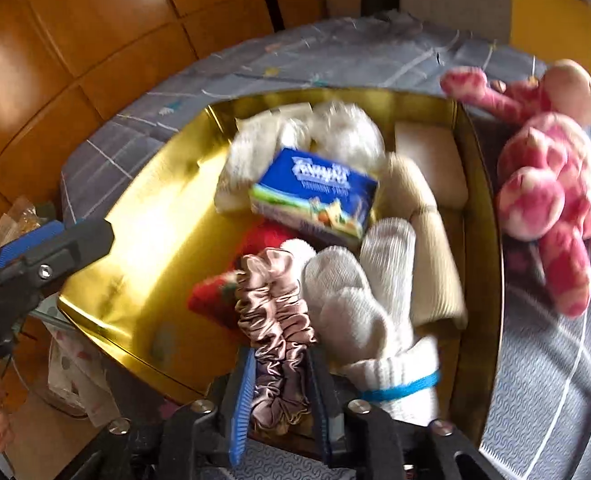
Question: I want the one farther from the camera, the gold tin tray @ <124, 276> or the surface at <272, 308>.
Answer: the gold tin tray @ <124, 276>

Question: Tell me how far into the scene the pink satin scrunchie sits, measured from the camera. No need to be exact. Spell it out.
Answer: one hundred fifteen millimetres

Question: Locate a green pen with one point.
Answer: not visible

